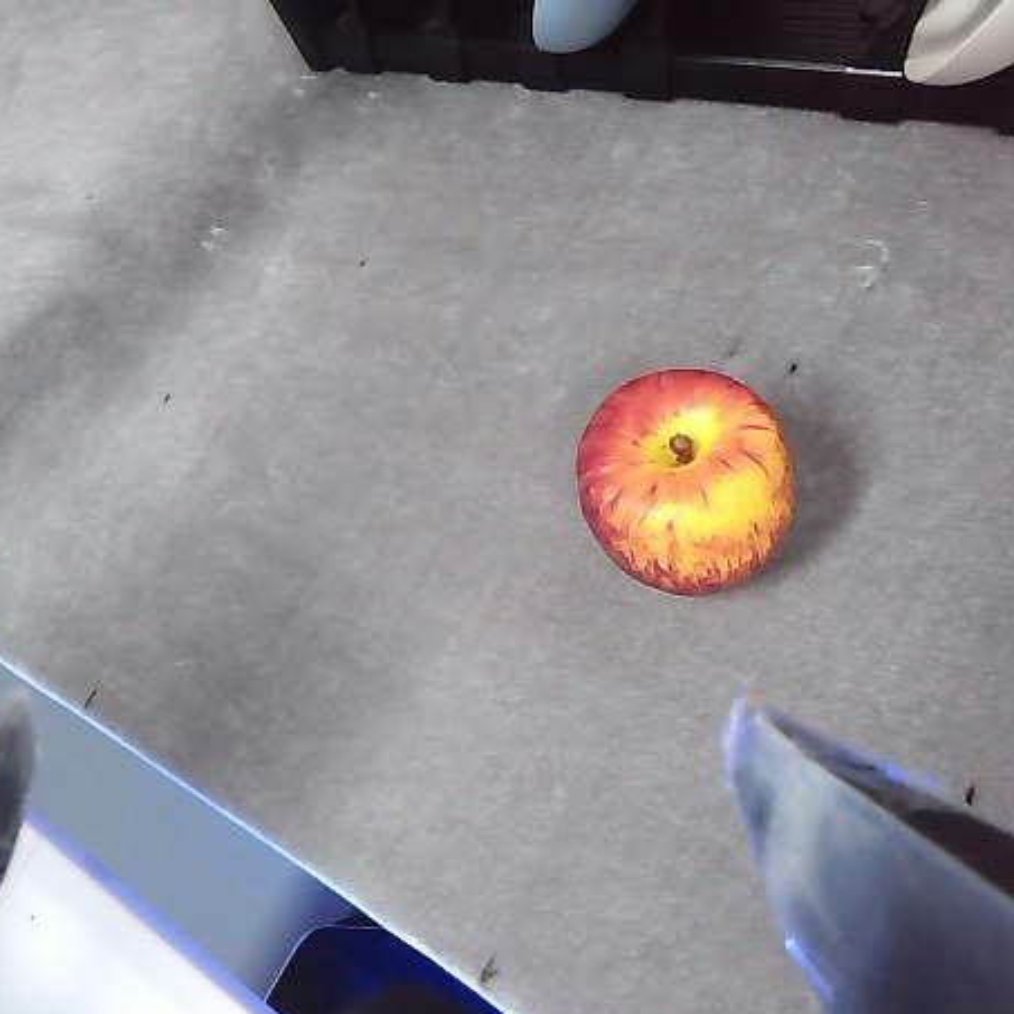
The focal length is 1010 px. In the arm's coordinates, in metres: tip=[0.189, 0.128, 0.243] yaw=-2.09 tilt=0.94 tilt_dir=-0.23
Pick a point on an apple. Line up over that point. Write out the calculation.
Apple: pixel (688, 477)
Spot straight below the gripper: (647, 957)
Offset right in the picture ~ 0.038 m
Offset up in the picture ~ 0.130 m
Picture right, in the arm's axes = (cos(yaw), sin(yaw)) = (cos(-2.09), sin(-2.09)) = (-0.496, -0.868)
Picture up, in the arm's axes = (-sin(yaw), cos(yaw)) = (0.868, -0.496)
Move = offset right * picture right + offset up * picture up = 0.038 * (-0.496, -0.868) + 0.130 * (0.868, -0.496) = (0.094, -0.097) m
Goal = tip + move = (0.189, 0.128) + (0.094, -0.097) = (0.283, 0.031) m
Length of the move = sqrt(0.094**2 + (-0.097)**2) = 0.135 m
Lined up before moving (within 0.02 m)? 0.135 >= 0.02, so no
